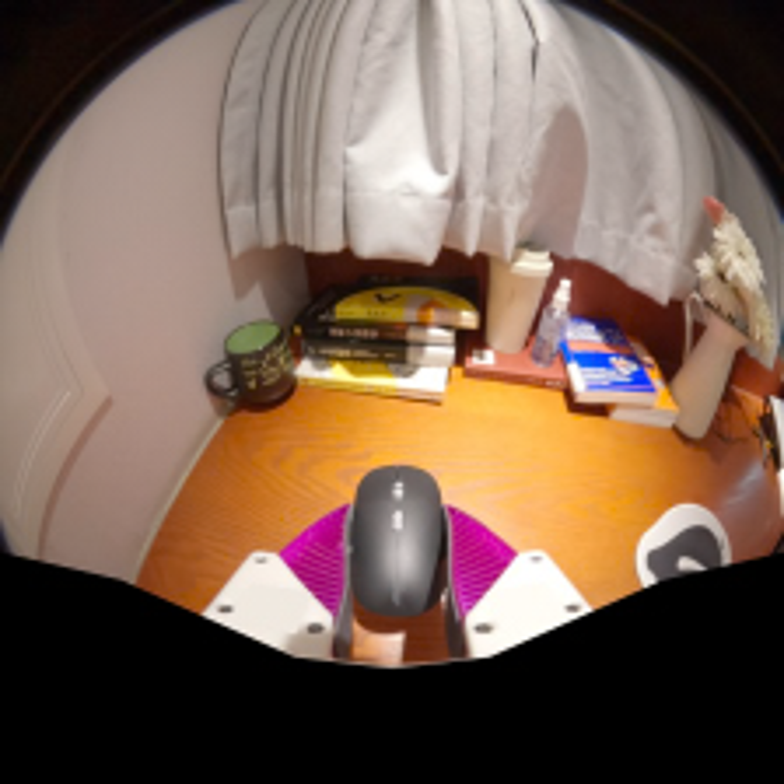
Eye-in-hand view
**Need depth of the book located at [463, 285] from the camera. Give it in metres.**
about 0.477 m

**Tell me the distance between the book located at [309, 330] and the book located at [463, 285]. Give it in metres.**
about 0.258 m

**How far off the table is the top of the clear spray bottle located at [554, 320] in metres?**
about 0.153 m

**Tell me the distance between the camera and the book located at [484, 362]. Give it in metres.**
about 0.435 m

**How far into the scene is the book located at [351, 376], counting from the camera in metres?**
about 0.419 m

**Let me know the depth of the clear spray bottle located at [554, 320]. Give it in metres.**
about 0.372 m

